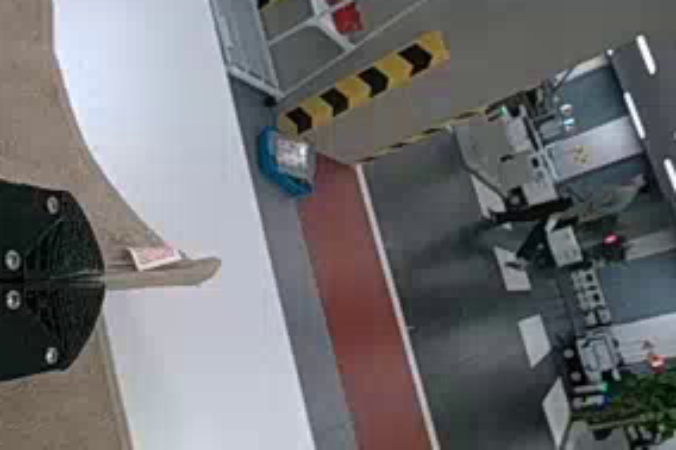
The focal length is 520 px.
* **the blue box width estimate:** 0.27 m
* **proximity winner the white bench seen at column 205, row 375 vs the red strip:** The white bench
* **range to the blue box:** 2.18 m
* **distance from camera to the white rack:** 2.24 m
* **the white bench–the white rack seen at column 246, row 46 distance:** 2.13 m
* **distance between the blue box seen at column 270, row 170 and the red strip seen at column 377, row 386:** 1.24 m
